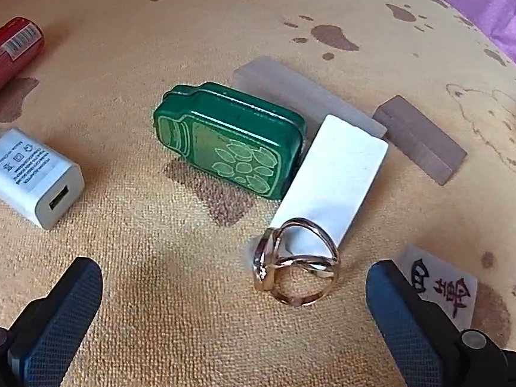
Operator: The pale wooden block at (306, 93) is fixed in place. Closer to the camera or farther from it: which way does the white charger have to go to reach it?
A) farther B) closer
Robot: A
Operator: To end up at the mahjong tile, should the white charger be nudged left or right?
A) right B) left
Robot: A
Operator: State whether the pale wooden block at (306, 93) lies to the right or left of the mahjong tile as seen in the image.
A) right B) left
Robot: B
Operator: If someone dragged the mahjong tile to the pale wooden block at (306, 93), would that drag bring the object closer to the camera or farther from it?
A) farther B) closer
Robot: A
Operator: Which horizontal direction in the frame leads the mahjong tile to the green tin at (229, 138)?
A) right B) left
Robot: B
